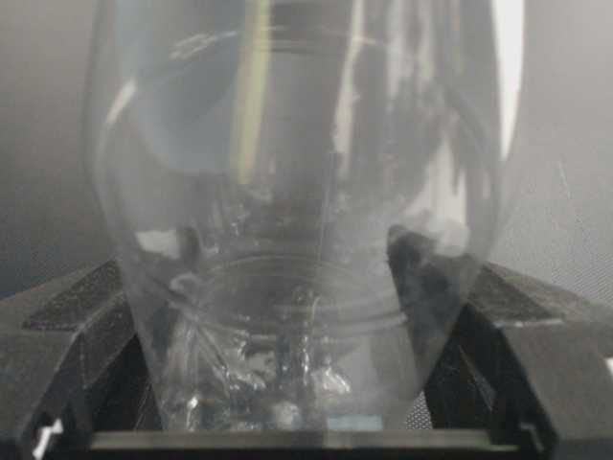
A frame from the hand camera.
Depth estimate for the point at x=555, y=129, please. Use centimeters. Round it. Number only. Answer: 16
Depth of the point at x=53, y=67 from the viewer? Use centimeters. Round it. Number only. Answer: 16
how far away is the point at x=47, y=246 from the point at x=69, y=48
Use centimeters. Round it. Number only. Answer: 6
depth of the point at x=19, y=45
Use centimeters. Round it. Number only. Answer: 16
